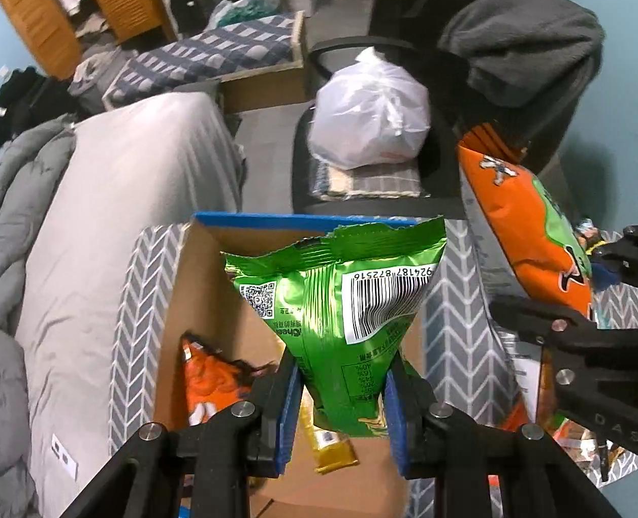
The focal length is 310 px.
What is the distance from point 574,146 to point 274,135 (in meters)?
1.230

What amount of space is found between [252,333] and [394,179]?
43.1 cm

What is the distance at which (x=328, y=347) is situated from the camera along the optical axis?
0.095 meters

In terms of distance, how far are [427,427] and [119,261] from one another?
2.823 feet

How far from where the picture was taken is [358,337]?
0.094 m

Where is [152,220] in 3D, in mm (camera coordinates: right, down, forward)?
(-464, -109, 776)

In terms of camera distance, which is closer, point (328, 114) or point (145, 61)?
point (328, 114)

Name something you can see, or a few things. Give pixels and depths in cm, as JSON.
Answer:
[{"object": "gold packet", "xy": [331, 446], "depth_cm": 26.6}, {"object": "orange packet", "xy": [212, 380], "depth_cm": 26.4}, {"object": "dark jacket", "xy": [519, 45], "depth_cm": 31.8}, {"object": "white plastic bag", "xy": [372, 121], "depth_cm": 55.0}, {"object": "open cardboard box", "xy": [173, 334], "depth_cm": 26.7}, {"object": "orange bag", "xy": [519, 223], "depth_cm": 11.2}]

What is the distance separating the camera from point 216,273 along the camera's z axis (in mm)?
342

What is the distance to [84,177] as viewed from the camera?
87.5cm

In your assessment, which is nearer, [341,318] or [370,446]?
[341,318]

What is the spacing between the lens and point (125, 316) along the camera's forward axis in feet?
1.244

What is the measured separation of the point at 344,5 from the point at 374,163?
232.4cm

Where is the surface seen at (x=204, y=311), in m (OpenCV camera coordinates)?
(-0.125, 0.056, 0.320)

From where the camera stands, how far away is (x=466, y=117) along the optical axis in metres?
0.613

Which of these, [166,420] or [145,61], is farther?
[145,61]

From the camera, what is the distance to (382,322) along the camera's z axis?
96 millimetres

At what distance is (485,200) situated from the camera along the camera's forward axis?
0.119 meters
